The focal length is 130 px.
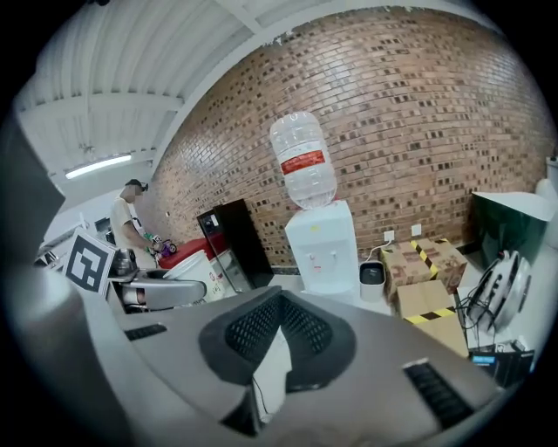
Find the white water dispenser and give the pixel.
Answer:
[322, 250]

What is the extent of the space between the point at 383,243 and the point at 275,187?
3.522 feet

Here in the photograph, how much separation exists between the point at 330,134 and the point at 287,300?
1076 mm

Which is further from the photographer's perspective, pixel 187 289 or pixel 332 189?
pixel 332 189

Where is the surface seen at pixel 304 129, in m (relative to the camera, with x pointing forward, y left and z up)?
(0.458, -0.097, 0.374)

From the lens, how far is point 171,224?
2677 millimetres

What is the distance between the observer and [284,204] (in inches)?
47.56

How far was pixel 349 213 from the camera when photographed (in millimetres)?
485

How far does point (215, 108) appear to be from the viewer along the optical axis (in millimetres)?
1073

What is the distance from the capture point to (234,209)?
122.9 centimetres

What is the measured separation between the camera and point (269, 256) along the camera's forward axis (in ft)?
5.082

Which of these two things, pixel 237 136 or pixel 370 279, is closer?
pixel 370 279

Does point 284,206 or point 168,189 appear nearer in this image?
point 284,206

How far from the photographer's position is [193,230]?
219.6 centimetres

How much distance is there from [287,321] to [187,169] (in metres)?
2.257

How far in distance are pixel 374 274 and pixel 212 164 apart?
1977 mm

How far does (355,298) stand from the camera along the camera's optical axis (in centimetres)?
63.3

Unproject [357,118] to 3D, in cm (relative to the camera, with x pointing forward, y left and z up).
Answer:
(69.6, -53.3, 72.9)
